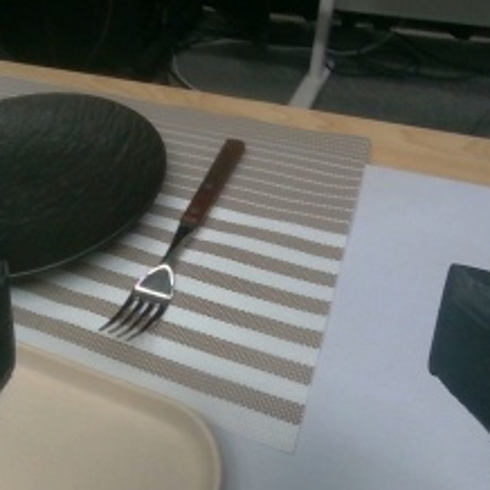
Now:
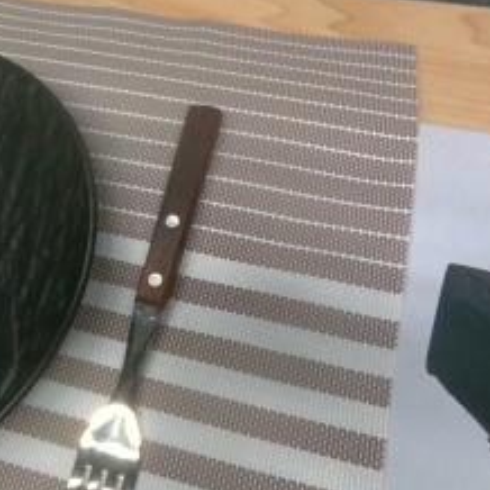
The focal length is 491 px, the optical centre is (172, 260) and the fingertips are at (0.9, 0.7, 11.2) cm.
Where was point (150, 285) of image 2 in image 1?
[192, 213]
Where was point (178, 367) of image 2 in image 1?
[202, 257]
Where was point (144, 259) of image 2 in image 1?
[188, 206]
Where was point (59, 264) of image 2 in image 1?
[140, 191]
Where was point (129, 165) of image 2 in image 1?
[184, 166]
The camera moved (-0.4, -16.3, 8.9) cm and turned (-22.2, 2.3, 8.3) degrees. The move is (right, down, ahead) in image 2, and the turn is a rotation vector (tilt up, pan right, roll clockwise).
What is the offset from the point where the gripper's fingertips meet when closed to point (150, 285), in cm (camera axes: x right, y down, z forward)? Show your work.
In image 1: (192, 213)
Lens distortion: small
With the camera's turn undone = (192, 213) rotated by (22.2, -2.3, -8.3) degrees = (150, 2)
Shift in y = 2 − 285 = -283 px
Pixels from centre = 2 − 260 = -258 px
Depth = (focal length × move down − pixels from centre × move ahead) ÷ shift = (491 × (-16.3) − (-258) × 8.9) ÷ (-283) = (-8003.3 − (-2296.2)) ÷ (-283) = -5707.1 ÷ (-283) = 20.2 cm
Right of the camera = (x − centre x) × depth ÷ focal length = (150 − 172) × 20.2 ÷ 491 = -0.9 cm
Down from the camera = (y − centre y) × depth ÷ focal length = (285 − 260) × 20.2 ÷ 491 = 1.0 cm
Offset = (right, down, depth) − fingertips = (-0.9, 1.0, 20.2) − (0.9, 0.7, 11.2) = (-1.8, 0.3, 9.0) cm
If I closed now, would that point be between the fingertips? no
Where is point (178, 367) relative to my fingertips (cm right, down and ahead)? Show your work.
In image 1: (202, 257)
Lens distortion: small
With the camera's turn undone = (202, 257) rotated by (22.2, -2.3, -8.3) degrees = (168, 54)
Shift in y = 54 − 367 = -313 px
Pixels from centre = 54 − 260 = -206 px
Depth = (focal length × move down − pixels from centre × move ahead) ÷ shift = (491 × (-16.3) − (-206) × 8.9) ÷ (-313) = (-8003.3 − (-1833.4)) ÷ (-313) = -6169.9 ÷ (-313) = 19.7 cm
Right of the camera = (x − centre x) × depth ÷ focal length = (178 − 172) × 19.7 ÷ 491 = 0.2 cm
Down from the camera = (y − centre y) × depth ÷ focal length = (367 − 260) × 19.7 ÷ 491 = 4.3 cm
Offset = (right, down, depth) − fingertips = (0.2, 4.3, 19.7) − (0.9, 0.7, 11.2) = (-0.7, 3.6, 8.5) cm
If I closed now, would that point be between the fingertips? no
